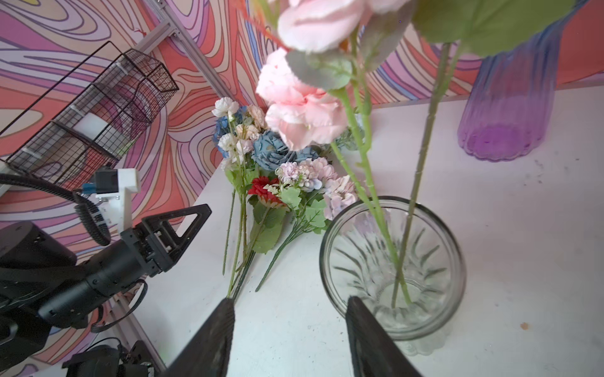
Prompt: If a crop box centered on the red flower seen at (x=267, y=198) were slid until it was centered on the purple vase, would it slide left or right?
Response: right

Prompt: Poking the red flower seen at (x=267, y=198) so it drifts away from the purple vase: right or left side, as the camera sees it?
Response: right

